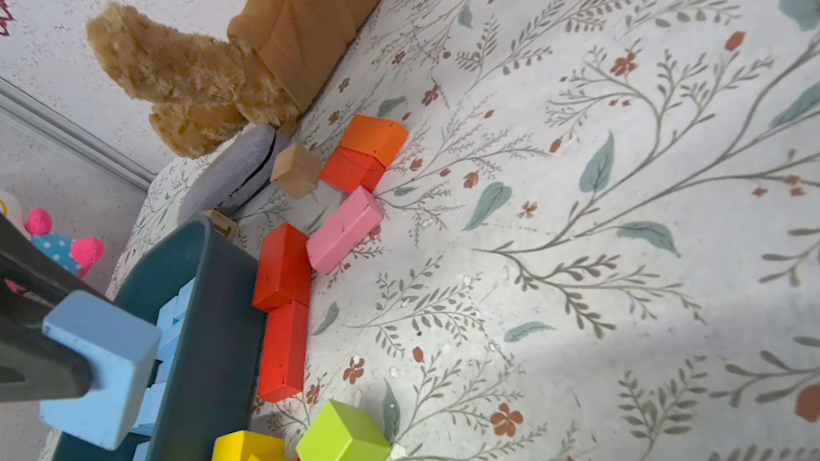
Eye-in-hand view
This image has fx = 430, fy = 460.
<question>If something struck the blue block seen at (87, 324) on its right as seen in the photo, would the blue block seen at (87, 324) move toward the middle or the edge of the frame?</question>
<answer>The edge.</answer>
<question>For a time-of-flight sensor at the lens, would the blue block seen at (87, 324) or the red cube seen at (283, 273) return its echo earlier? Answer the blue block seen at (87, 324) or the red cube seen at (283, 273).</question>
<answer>The blue block.</answer>
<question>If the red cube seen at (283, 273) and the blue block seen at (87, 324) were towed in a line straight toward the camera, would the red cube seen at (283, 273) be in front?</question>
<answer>No.</answer>
